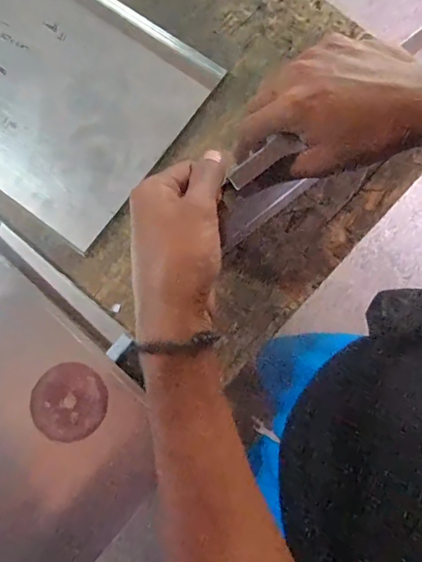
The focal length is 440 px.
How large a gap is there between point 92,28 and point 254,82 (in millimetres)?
269

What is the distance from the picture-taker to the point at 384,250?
1509 mm

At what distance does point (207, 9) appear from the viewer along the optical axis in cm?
68.2

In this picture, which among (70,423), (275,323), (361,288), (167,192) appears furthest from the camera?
(361,288)

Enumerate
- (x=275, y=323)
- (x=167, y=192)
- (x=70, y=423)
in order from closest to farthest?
(x=167, y=192) → (x=70, y=423) → (x=275, y=323)

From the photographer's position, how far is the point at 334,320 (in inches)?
58.33

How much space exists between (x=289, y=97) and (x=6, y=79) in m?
0.534

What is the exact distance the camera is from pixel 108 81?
643mm

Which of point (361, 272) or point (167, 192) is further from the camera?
point (361, 272)

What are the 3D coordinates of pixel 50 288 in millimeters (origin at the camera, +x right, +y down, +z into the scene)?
(-226, 7, 594)

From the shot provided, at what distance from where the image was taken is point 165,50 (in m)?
0.655

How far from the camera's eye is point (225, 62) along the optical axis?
26.74 inches

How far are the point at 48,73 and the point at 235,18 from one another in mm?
308

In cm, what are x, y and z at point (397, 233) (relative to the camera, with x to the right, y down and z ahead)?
(60.4, -16.8, 150.0)

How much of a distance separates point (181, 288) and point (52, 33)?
0.600 meters

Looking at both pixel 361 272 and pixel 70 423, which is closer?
pixel 70 423

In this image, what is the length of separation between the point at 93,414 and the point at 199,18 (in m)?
0.617

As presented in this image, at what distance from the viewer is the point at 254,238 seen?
632 mm

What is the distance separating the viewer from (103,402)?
0.534 meters

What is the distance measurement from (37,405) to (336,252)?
0.447 m

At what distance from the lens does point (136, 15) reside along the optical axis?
2.150ft

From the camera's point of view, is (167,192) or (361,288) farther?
(361,288)

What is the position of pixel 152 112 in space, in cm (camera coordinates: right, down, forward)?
(-9.1, -25.8, 64.5)
